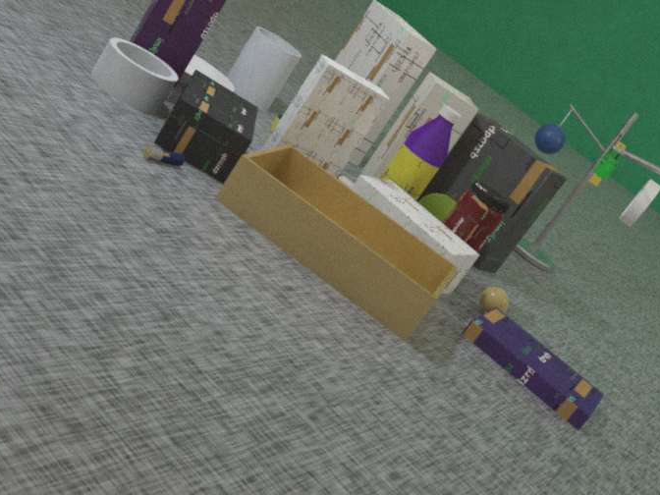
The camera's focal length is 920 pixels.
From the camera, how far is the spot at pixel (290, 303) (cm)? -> 90.6
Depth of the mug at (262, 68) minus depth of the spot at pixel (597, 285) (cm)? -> -44.9
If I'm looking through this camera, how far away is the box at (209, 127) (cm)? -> 106.2
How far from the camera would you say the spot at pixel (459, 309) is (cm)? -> 120.7
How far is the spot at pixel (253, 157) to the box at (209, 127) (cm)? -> 7.0
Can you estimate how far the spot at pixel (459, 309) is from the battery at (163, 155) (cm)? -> 43.9
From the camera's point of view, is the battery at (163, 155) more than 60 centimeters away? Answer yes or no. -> yes
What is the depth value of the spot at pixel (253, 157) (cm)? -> 103.5
